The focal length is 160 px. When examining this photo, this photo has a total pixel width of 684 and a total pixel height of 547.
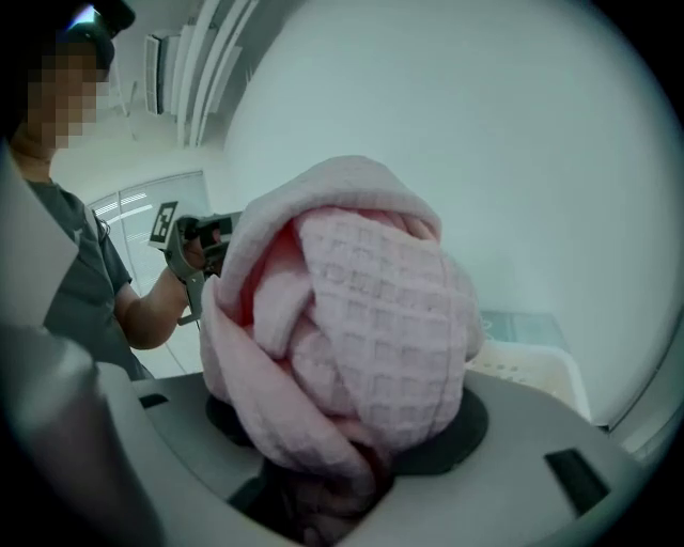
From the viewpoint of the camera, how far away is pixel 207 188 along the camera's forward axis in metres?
1.470

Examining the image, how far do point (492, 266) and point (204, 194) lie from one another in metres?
2.534

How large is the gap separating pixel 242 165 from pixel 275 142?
0.687m

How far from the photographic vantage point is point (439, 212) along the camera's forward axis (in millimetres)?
448

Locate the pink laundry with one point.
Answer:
[358, 331]

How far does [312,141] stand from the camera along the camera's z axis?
0.642 m

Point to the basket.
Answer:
(534, 370)

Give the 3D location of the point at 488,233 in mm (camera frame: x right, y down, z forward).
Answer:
(425, -116, 373)

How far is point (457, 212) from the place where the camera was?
1.358 ft

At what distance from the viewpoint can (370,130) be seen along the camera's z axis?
1.551 ft

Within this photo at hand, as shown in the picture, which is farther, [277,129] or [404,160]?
[277,129]

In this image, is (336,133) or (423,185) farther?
(336,133)

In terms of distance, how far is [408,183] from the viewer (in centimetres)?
47.5

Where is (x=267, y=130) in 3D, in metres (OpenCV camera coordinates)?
(-0.509, -0.950, 0.814)

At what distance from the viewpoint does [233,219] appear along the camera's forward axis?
13.6 centimetres

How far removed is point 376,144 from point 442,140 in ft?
0.750

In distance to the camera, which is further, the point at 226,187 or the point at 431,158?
the point at 226,187

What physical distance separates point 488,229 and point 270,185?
1.217 meters

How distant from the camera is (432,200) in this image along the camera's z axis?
0.449 meters
